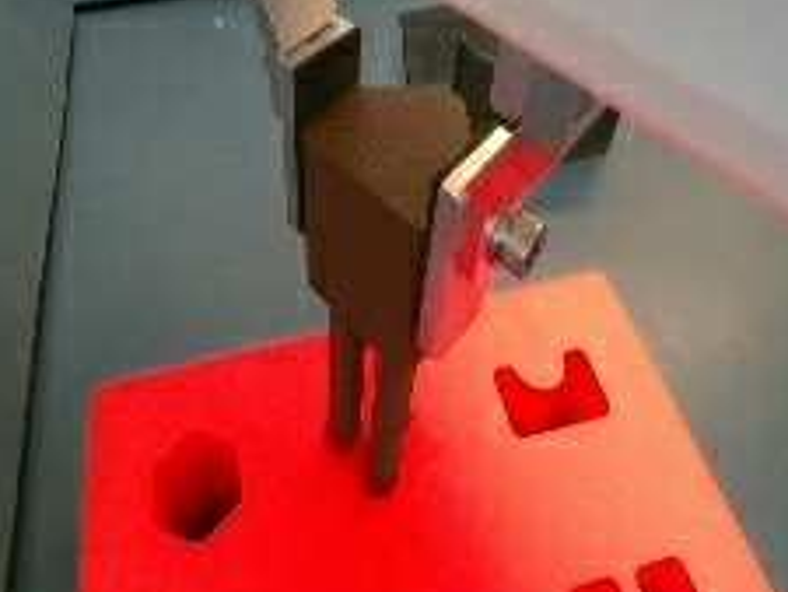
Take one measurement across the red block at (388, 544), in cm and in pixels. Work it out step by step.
Physical size ~ 23.3 cm
Edges: (85, 544), (744, 544)
Size in the image = 744 - 85 = 659 px
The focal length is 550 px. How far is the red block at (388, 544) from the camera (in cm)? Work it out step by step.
Distance from the camera = focal length * physical size / size in the image = 550 * 23.3 / 659 = 19.4 cm
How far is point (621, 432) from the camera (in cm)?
21.3
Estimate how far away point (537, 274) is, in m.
0.321
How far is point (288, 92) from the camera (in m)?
0.129
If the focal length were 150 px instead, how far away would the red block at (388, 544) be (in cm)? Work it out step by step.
Distance from the camera = focal length * physical size / size in the image = 150 * 23.3 / 659 = 5.3 cm
